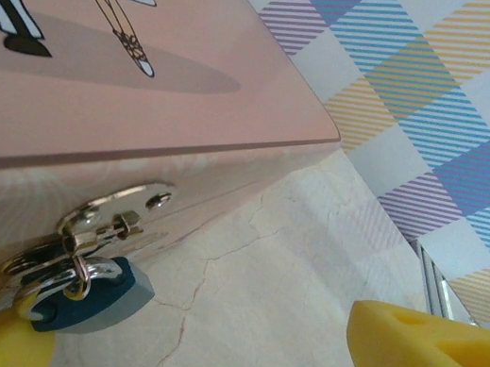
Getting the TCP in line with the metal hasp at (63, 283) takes 0.025 metres left and 0.026 metres up.
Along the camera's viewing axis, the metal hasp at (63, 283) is 0.067 metres out.
